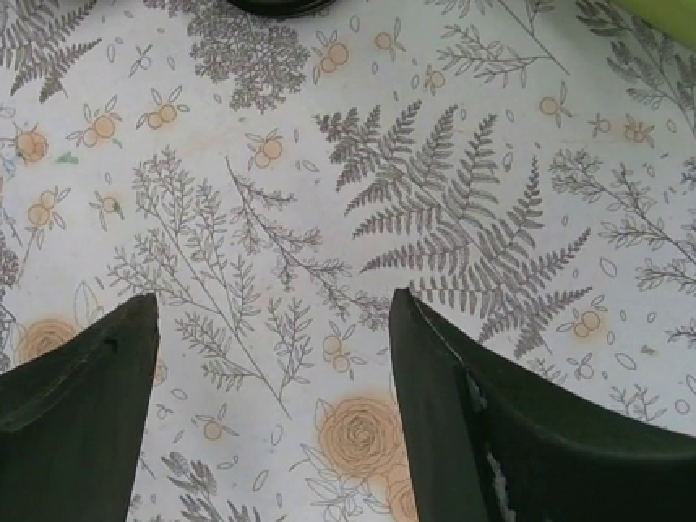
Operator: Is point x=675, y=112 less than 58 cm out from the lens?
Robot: Yep.
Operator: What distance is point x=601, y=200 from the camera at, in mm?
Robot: Estimated at 321 mm.
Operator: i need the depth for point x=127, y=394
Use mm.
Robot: That's 117 mm.
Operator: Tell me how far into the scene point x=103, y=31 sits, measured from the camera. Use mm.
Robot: The depth is 334 mm.
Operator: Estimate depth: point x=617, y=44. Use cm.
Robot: Point x=617, y=44 sits about 32.1 cm away.
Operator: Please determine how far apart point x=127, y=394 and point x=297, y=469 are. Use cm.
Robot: Best guess: 22.6 cm.
